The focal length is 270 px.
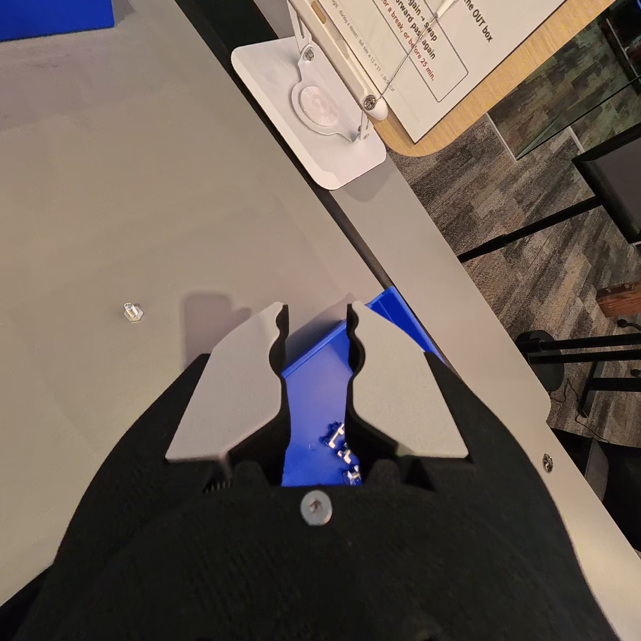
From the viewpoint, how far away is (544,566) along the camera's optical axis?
46 mm

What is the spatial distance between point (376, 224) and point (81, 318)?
38.1 cm

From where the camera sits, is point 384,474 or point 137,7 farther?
point 137,7

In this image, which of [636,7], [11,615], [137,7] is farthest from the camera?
[636,7]

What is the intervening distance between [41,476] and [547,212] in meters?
3.004

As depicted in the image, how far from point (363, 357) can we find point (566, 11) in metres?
0.298

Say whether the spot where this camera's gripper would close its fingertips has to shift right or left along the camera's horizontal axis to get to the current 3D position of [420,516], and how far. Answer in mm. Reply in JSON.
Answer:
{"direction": "right", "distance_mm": 19}

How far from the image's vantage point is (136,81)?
30.5cm

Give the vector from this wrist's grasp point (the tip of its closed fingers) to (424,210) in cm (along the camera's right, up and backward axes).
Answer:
(18.3, 18.5, -32.5)

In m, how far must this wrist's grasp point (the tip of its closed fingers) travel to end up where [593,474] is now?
0.981

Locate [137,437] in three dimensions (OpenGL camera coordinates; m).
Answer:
(-0.045, -0.029, -0.067)

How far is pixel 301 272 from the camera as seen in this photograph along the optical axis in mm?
351

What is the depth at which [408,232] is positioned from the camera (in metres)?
0.444

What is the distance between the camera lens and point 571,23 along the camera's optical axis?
0.193 meters

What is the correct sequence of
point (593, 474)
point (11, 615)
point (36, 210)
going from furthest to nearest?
point (593, 474) > point (36, 210) > point (11, 615)

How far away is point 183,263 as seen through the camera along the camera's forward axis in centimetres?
29.3

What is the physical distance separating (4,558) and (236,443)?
298 mm

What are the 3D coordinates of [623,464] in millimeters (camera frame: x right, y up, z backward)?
(865, -412, -767)

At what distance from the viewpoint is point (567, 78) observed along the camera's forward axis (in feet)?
9.684

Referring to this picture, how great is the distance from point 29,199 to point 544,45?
1.476 feet

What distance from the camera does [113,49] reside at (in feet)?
0.989

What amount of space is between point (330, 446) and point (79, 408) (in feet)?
0.821

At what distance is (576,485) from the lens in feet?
1.834

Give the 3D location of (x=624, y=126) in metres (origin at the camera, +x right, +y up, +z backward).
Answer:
(3.857, 2.456, -3.408)

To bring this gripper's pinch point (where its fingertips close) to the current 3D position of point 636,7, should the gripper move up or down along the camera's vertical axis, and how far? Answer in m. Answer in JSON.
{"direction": "up", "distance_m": 4.206}

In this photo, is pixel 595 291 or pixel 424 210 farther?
pixel 595 291

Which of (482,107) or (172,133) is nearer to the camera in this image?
(482,107)
